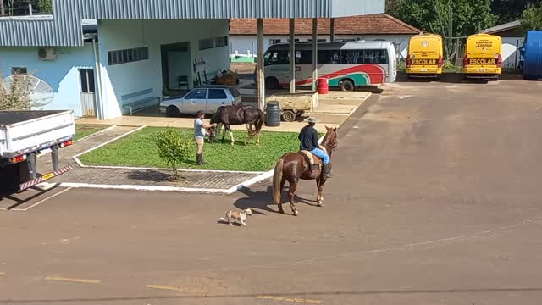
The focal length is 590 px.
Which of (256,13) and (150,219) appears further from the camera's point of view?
(256,13)

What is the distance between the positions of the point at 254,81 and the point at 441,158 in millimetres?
20500

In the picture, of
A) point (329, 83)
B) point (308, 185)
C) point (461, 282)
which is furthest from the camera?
point (329, 83)

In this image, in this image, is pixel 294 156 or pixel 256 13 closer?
pixel 294 156

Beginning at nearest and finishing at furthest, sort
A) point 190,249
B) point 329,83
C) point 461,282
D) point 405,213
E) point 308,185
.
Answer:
point 461,282, point 190,249, point 405,213, point 308,185, point 329,83

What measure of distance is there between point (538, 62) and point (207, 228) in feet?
99.3

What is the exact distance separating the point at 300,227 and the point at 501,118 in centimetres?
1528

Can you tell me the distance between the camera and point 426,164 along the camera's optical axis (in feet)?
54.7

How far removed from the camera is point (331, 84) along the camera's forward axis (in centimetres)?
3234

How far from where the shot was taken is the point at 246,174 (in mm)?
15648

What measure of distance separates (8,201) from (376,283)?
9.31 metres

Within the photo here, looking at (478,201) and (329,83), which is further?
(329,83)

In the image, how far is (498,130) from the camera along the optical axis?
21.3 meters

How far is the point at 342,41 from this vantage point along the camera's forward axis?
1280 inches

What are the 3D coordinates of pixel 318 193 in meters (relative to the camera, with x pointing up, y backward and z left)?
(-0.91, -13.08, -1.06)

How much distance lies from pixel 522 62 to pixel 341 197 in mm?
30231

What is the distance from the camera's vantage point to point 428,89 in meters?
33.7

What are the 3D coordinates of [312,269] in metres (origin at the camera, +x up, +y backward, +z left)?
(-1.89, -9.53, -0.66)

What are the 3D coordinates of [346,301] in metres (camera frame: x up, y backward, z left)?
(-2.12, -8.43, -1.08)

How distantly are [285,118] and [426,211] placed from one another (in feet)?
38.1

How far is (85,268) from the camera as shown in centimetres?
977

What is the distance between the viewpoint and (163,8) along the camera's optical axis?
74.1ft

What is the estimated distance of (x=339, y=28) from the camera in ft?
150
